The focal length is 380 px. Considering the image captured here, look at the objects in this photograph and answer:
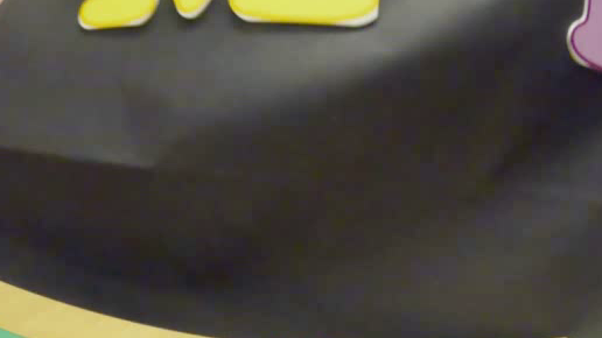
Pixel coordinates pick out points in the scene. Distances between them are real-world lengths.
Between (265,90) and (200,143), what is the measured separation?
8.4 centimetres

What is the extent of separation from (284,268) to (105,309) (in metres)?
0.229

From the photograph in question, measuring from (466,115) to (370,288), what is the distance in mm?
219

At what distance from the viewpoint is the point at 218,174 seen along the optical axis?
34.8 cm

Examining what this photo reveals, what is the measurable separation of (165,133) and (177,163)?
3.6cm

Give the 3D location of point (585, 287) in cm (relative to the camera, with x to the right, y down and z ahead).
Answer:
(35.0, 16.2, 33.7)

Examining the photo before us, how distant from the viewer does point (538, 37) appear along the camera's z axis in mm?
310

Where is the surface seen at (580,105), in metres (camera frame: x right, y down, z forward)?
(0.303, -0.083, 0.316)

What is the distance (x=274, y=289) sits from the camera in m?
0.364

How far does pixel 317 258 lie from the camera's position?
14.13 inches

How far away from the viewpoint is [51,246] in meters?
0.357

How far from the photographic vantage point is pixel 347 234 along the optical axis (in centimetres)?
35.5

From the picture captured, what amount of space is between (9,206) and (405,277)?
474mm

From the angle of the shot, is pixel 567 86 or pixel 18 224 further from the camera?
pixel 18 224

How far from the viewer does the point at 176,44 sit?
1.121 ft

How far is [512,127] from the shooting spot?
0.330 meters

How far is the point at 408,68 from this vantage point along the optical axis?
1.078 ft

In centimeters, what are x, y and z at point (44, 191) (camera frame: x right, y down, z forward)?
(-29.1, 2.6, 34.9)

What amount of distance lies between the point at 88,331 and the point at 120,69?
31.2cm
